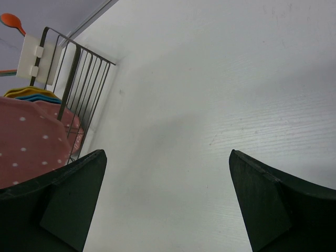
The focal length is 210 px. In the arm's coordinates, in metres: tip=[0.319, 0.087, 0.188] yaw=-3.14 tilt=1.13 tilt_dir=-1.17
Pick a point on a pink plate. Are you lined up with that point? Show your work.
Pink plate: at (26, 144)
Going straight down, the gripper lands at: (253, 152)
Offset right in the picture ≈ -0.245 m
Offset up in the picture ≈ 0.011 m
Picture right, in the arm's axes = (cos(yaw), sin(yaw)) = (cos(-3.14), sin(-3.14)) = (-1.000, -0.002)
Picture up, in the arm's axes = (-sin(yaw), cos(yaw)) = (0.002, -1.000)
Move = offset right × picture right + offset up × picture up = -0.245 × (-1.000, -0.002) + 0.011 × (0.002, -1.000) = (0.245, -0.011) m
Target = tip + move = (0.319, 0.087) + (0.245, -0.011) = (0.564, 0.076) m
Length of the move = √(0.245² + (-0.011)²) = 0.245 m
Lined up (within 0.02 m)? 0.245 ≥ 0.02, so no
